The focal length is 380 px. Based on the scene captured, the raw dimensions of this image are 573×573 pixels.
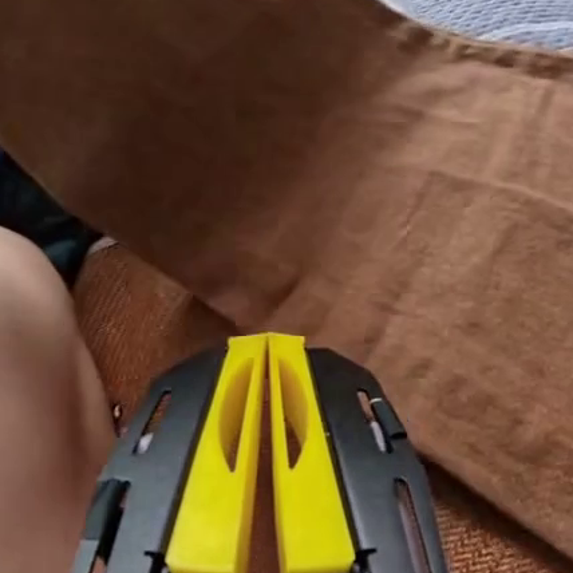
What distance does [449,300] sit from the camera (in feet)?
0.54

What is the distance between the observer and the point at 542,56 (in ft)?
0.64

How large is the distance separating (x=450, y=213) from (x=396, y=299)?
52 millimetres

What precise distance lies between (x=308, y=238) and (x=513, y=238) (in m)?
0.11

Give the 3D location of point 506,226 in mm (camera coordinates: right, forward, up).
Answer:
(103, 161, 31)

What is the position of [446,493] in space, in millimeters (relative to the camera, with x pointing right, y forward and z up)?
(67, 131, -82)

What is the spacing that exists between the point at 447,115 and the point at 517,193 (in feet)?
0.23

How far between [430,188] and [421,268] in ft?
0.15

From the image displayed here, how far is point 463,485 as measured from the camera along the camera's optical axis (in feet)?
0.42

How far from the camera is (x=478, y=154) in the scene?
0.18 metres

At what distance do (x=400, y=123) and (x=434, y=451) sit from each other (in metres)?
0.18

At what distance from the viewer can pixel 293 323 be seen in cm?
19.3

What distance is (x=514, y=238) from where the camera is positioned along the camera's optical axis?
0.16 meters

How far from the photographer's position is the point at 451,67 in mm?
222

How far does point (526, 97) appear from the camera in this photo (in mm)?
191

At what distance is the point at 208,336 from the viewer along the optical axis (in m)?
0.21

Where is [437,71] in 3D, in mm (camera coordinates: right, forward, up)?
(99, 224, 147)

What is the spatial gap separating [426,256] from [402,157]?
65 mm
